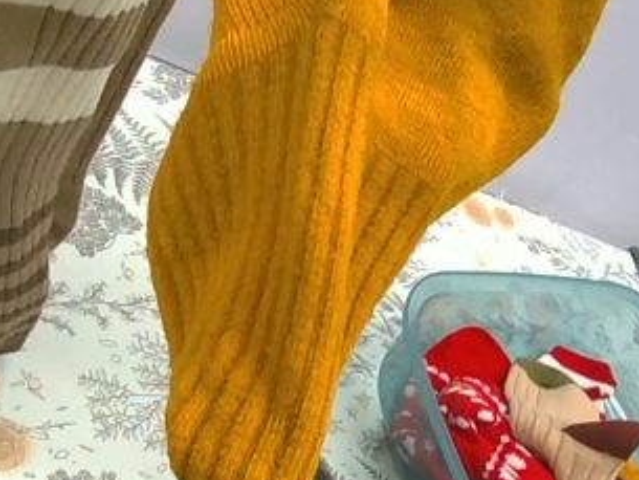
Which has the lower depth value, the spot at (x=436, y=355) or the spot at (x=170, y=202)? the spot at (x=170, y=202)
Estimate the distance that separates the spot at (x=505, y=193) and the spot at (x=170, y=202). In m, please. ~0.808 m
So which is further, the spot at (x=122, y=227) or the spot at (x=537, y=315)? the spot at (x=537, y=315)
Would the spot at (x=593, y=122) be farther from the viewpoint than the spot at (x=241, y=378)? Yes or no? yes
